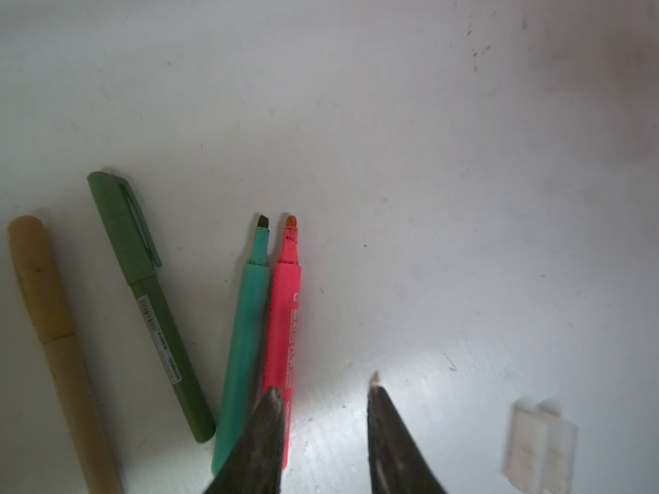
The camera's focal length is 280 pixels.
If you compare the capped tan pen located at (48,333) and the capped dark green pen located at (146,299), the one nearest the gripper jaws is the capped dark green pen.
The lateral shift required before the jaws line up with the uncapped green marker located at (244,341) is 4 cm left.
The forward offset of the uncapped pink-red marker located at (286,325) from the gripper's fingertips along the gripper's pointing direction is 5 cm.
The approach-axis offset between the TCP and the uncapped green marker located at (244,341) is 4 cm.
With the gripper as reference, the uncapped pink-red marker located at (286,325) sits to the left.
